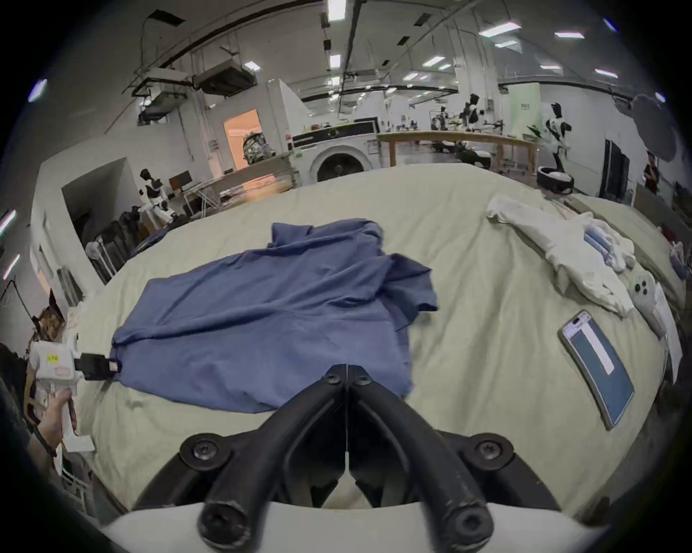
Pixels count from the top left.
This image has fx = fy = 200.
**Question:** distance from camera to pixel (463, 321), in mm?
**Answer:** approximately 199 millimeters

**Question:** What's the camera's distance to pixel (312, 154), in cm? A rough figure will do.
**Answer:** approximately 125 centimeters

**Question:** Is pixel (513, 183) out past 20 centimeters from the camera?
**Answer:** yes

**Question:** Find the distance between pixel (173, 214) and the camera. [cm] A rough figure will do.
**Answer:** approximately 275 centimeters

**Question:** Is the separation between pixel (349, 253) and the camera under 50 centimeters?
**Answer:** yes

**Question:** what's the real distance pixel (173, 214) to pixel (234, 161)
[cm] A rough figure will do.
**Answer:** approximately 330 centimeters

